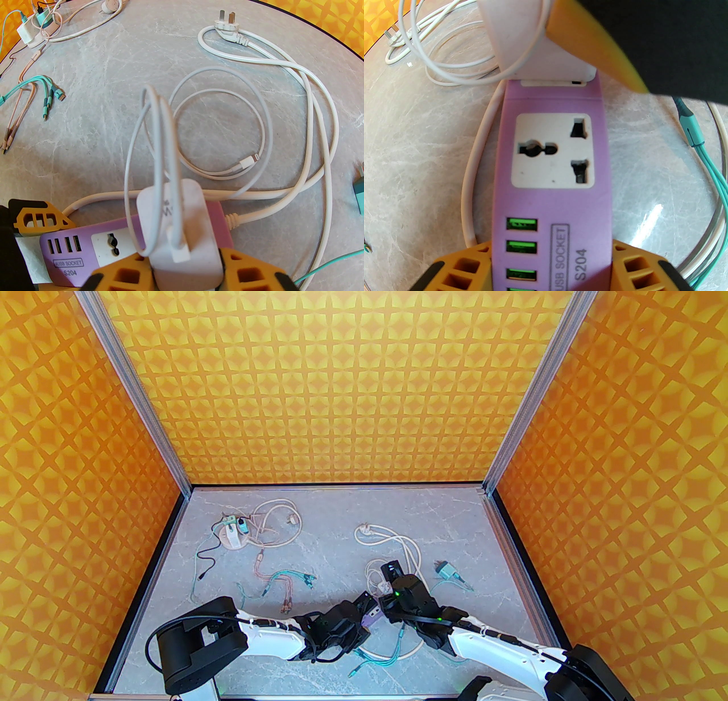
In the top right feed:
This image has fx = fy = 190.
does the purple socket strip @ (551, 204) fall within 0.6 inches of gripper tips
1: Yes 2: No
2: No

